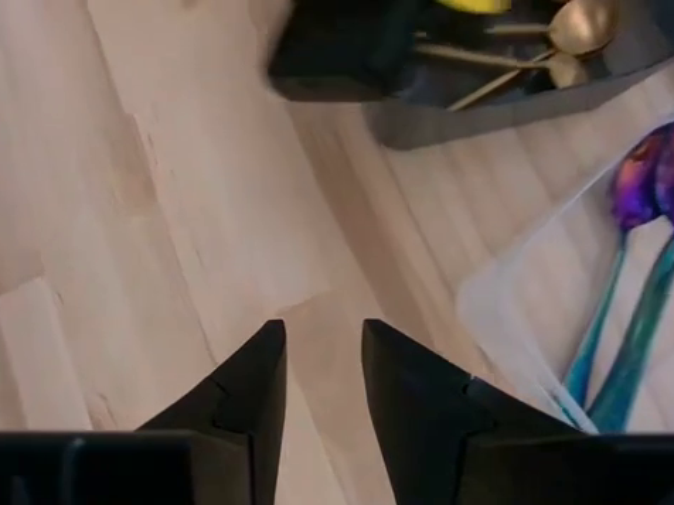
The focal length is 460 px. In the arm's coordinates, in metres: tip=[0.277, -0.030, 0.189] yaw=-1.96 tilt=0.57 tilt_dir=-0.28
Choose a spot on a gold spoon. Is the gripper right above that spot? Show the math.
Gold spoon: pixel (581, 30)
Spot straight below the gripper: (321, 346)
Error right in the image ≈ 0.183 m
Error up in the image ≈ 0.218 m
Image right, in the arm's axes = (cos(yaw), sin(yaw)) = (cos(-1.96), sin(-1.96)) = (-0.379, -0.925)
Image up, in the arm's axes = (-sin(yaw), cos(yaw)) = (0.925, -0.379)
Move = error right × image right + error up × image up = 0.183 × (-0.379, -0.925) + 0.218 × (0.925, -0.379) = (0.132, -0.252) m
Goal = tip + move = (0.277, -0.030) + (0.132, -0.252) = (0.409, -0.282) m
Distance to move = √(0.132² + (-0.252)²) = 0.284 m
Lined up (within 0.02 m)? 0.284 ≥ 0.02, so no
